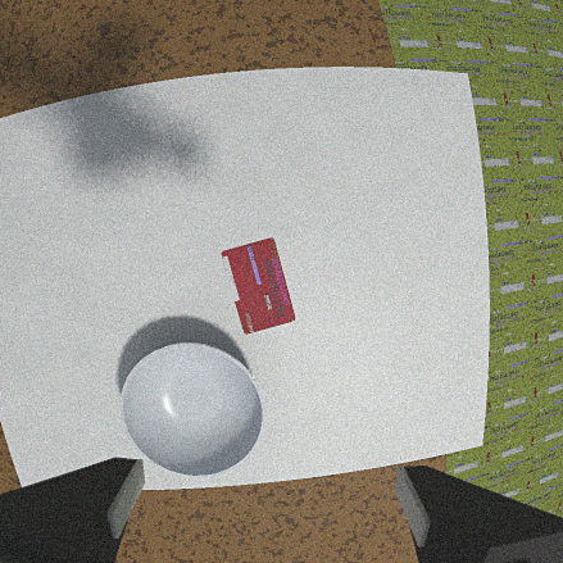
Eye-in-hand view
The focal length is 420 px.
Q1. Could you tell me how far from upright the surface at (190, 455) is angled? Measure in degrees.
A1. 32

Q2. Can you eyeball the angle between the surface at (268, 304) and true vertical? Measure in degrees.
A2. 90

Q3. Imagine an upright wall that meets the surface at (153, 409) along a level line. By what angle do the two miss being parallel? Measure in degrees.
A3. 49

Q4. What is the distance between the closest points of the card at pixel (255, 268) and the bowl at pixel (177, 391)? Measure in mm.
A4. 32

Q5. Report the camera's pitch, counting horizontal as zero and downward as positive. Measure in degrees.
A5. 83

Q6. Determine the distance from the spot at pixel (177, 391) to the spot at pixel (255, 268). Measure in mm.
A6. 150

